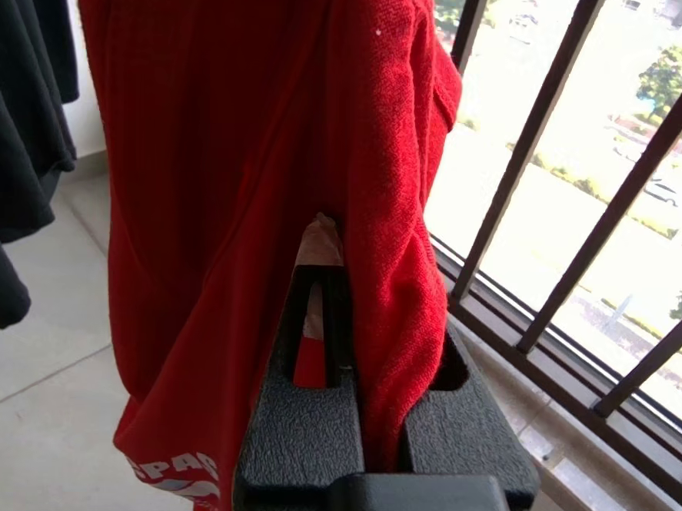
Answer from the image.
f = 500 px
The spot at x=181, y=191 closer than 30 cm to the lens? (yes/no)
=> Yes.
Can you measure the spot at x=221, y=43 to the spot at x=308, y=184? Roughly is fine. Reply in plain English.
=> A straight line from the spot at x=221, y=43 to the spot at x=308, y=184 would be 5 cm long.
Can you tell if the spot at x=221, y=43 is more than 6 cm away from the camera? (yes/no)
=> Yes.
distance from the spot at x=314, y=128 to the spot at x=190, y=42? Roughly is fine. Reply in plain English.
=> The straight-line distance between the spot at x=314, y=128 and the spot at x=190, y=42 is 5 cm.
